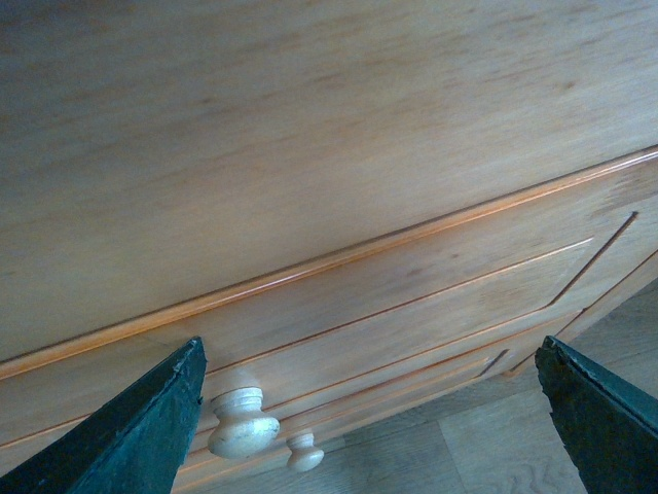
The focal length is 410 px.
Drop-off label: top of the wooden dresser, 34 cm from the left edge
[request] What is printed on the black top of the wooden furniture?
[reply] The top isn't black; it is light brown wood, and no print can be seen on it.
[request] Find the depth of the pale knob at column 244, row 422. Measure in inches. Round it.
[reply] 5
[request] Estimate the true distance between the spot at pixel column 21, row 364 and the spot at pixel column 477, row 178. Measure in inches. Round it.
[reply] 4
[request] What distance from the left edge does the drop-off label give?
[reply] 34 cm
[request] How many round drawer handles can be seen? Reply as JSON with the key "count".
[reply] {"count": 2}
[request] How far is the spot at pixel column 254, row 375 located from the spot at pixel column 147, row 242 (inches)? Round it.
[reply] 3
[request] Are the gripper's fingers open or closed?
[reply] They are open.
